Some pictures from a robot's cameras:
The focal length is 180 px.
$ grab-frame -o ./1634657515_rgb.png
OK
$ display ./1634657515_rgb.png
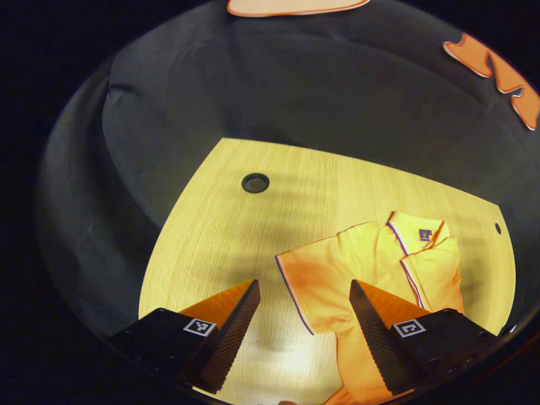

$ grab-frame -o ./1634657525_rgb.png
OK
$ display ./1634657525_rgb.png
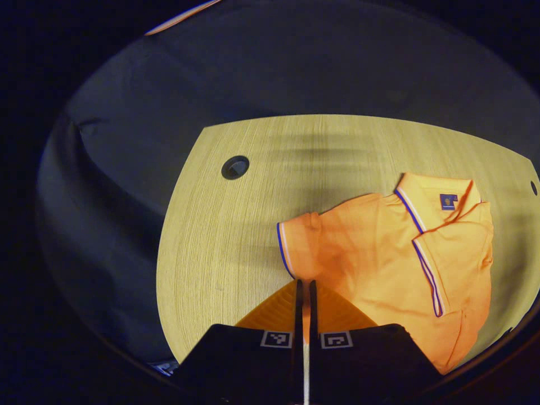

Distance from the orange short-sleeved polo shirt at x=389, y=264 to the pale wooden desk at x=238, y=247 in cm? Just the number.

21.8

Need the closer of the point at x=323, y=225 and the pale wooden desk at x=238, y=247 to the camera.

point at x=323, y=225

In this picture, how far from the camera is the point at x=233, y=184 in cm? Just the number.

31.8

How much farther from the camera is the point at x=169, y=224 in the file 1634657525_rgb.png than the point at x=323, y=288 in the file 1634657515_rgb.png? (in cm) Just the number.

9.6

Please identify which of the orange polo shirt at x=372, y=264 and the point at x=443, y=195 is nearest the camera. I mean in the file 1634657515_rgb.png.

orange polo shirt at x=372, y=264

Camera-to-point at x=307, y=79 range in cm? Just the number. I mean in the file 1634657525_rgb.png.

23.6

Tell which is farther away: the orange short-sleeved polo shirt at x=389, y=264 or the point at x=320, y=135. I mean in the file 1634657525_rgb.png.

point at x=320, y=135

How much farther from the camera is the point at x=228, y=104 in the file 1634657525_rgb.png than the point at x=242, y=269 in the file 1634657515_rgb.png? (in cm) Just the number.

7.5

